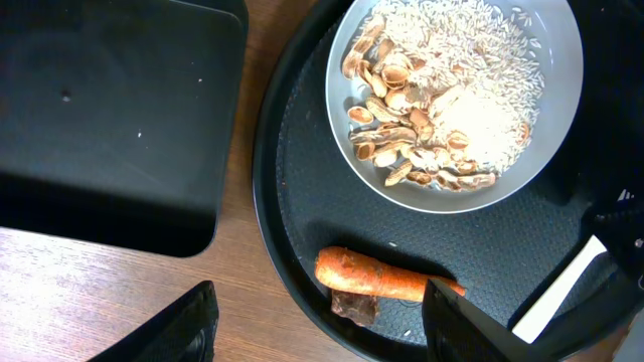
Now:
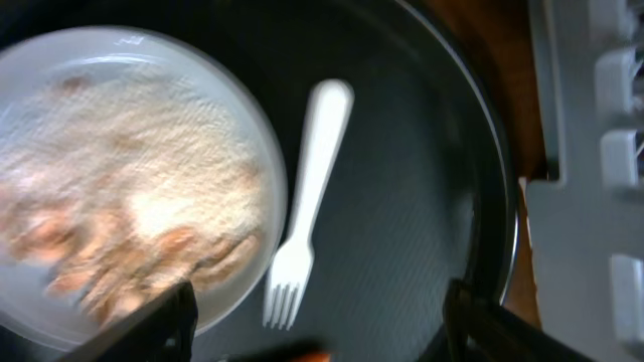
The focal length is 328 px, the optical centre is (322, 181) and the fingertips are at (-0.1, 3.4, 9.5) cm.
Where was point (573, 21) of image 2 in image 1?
out of view
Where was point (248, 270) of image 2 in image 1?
[470, 196]
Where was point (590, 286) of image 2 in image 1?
out of view
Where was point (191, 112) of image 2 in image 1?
[524, 66]
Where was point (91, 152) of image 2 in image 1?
[457, 44]
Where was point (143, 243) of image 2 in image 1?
[439, 126]
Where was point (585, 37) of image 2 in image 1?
out of view
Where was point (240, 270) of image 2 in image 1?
[467, 192]
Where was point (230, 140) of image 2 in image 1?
[529, 102]
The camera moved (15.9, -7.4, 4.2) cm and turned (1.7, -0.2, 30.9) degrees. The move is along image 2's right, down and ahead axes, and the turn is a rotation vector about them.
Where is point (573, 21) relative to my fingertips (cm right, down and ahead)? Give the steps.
Same point in image 1: out of view, so can't triangulate
Estimated depth ≈ 18.2 cm
Right of the camera ≈ 14.1 cm
Down from the camera ≈ -9.0 cm
Offset = (right, down, depth) - fingertips = (14.1, -9.0, 18.2) - (-0.1, 3.4, 9.5) = (14.2, -12.4, 8.7) cm
If I closed now, would that point be between the fingertips? no
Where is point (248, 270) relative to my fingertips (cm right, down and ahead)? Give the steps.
Same point in image 1: (470, 196)
Lens distortion: small
Corrected for the turn = (470, 196) rotated by (-1.7, 0.2, -30.9) degrees = (460, 127)
Shift in x = 460 - 248 = 212 px
Pixels from centre = 460 - 322 = 138 px
Depth = (focal length · move right - pixels from centre · move ahead) / shift = (328 · 15.9 - 138 · 4.2) / 212 = (5215.2 - 579.6) / 212 = 4635.6 / 212 = 21.9 cm
Right of the camera = (x - centre x) · depth / focal length = (248 - 322) · 21.9 / 328 = -4.9 cm
Down from the camera = (y - centre y) · depth / focal length = (270 - 181) · 21.9 / 328 = 5.9 cm
Offset = (right, down, depth) - fingertips = (-4.9, 5.9, 21.9) - (-0.1, 3.4, 9.5) = (-4.8, 2.5, 12.4) cm
If I closed now, would that point be between the fingertips? no
